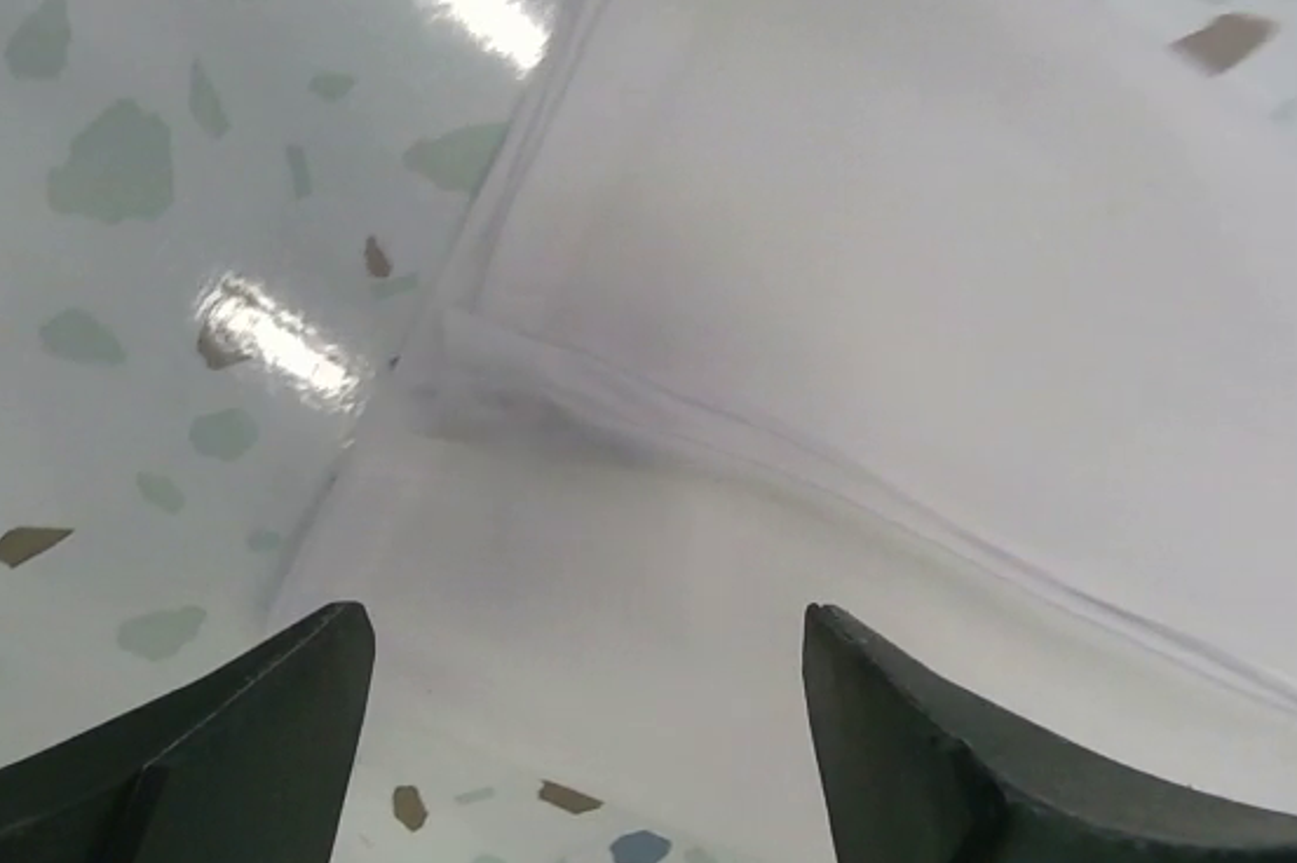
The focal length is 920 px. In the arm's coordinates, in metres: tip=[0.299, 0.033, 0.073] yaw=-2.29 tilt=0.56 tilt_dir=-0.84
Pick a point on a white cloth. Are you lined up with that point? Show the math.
White cloth: pixel (857, 219)
Spot straight below the gripper: (574, 497)
Error right in the picture ≈ 0.062 m
Error up in the picture ≈ 0.062 m
Picture right, in the arm's axes = (cos(yaw), sin(yaw)) = (cos(-2.29), sin(-2.29)) = (-0.659, -0.752)
Picture up, in the arm's axes = (-sin(yaw), cos(yaw)) = (0.752, -0.659)
Move = error right × picture right + error up × picture up = 0.062 × (-0.659, -0.752) + 0.062 × (0.752, -0.659) = (0.006, -0.087) m
Target = tip + move = (0.299, 0.033) + (0.006, -0.087) = (0.305, -0.054) m
Distance to move = √(0.006² + (-0.087)²) = 0.087 m
Lined up (within 0.02 m)? 0.087 ≥ 0.02, so no
